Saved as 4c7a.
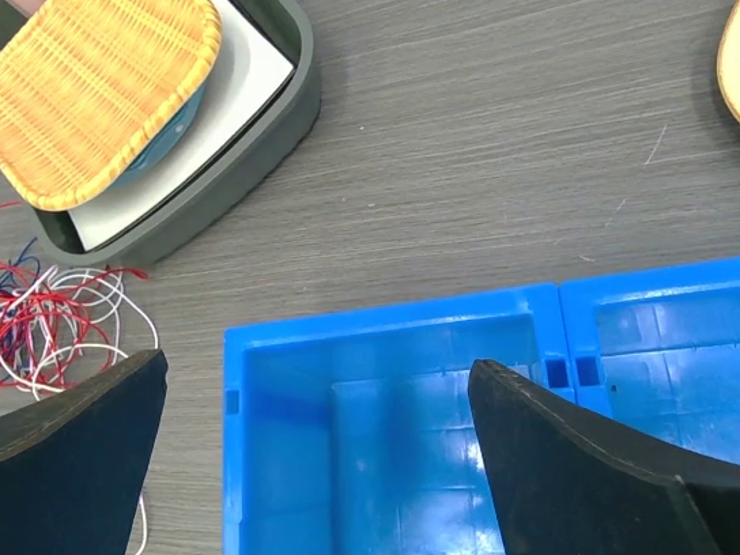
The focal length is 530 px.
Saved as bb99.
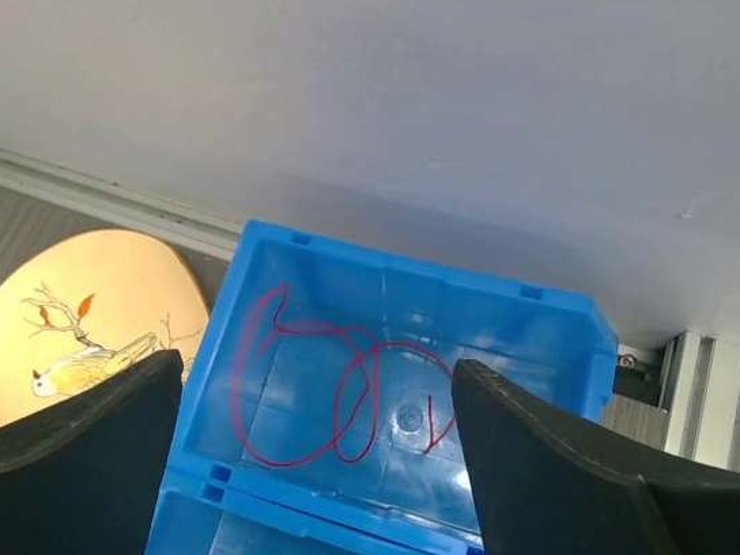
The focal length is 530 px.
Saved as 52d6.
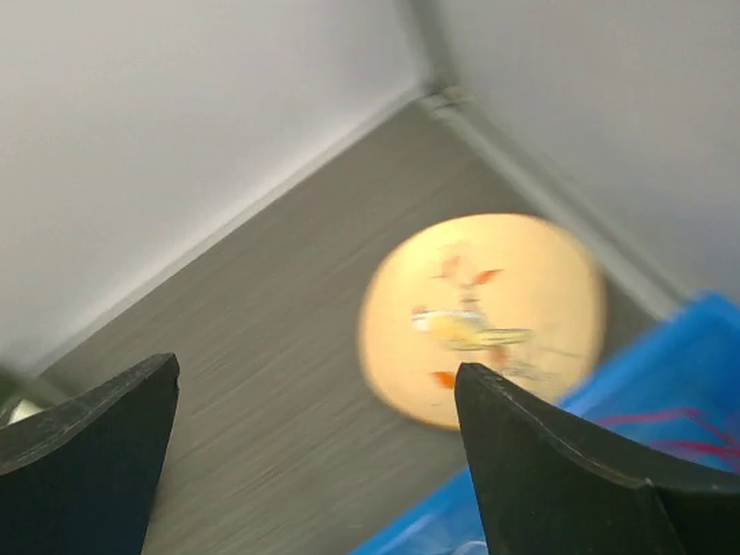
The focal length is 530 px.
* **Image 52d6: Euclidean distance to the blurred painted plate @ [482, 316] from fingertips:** 32.6 cm
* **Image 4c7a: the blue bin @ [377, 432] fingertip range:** 19.1 cm
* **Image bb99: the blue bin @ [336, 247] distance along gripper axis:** 14.6 cm
